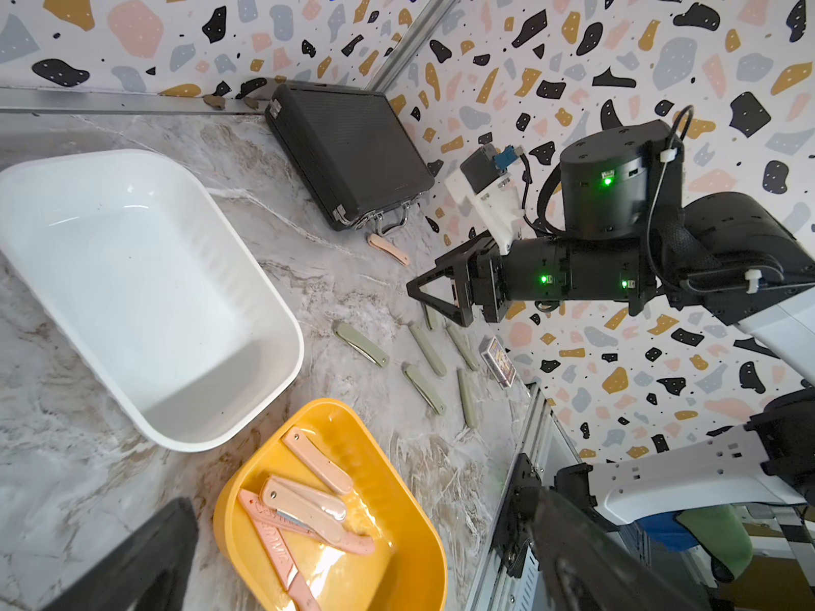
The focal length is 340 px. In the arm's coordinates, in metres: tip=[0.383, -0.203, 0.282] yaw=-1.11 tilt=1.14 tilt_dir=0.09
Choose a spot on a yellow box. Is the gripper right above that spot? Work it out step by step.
Yellow box: pixel (414, 534)
Going straight down, the gripper lands at: (157, 531)
Error right in the image ≈ 0.251 m
Error up in the image ≈ -0.002 m
Image right, in the arm's axes = (cos(yaw), sin(yaw)) = (cos(-1.11), sin(-1.11)) = (0.445, -0.896)
Image up, in the arm's axes = (-sin(yaw), cos(yaw)) = (0.896, 0.445)
Move = error right × image right + error up × image up = 0.251 × (0.445, -0.896) + (-0.002) × (0.896, 0.445) = (0.110, -0.226) m
New position = tip + move = (0.383, -0.203) + (0.110, -0.226) = (0.493, -0.429) m
Length of the move = √(0.110² + (-0.226)²) = 0.251 m
Lined up (within 0.02 m)? 0.251 ≥ 0.02, so no
